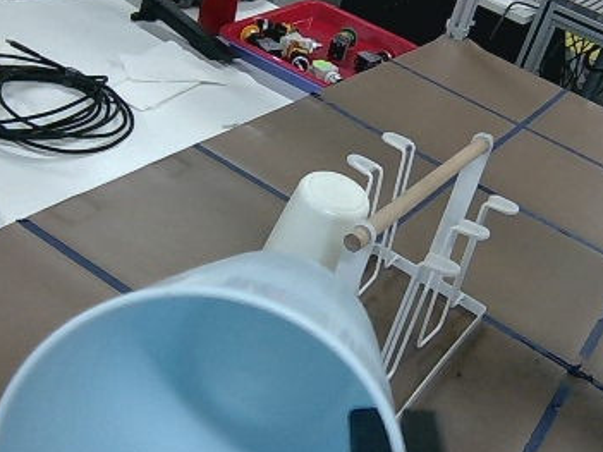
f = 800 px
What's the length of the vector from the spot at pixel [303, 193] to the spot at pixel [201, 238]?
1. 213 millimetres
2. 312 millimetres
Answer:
1
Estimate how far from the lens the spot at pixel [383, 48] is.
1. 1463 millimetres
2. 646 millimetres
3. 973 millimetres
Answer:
1
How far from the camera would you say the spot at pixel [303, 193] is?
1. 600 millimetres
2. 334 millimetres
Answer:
1
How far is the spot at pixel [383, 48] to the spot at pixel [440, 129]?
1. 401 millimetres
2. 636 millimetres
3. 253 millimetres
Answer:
1
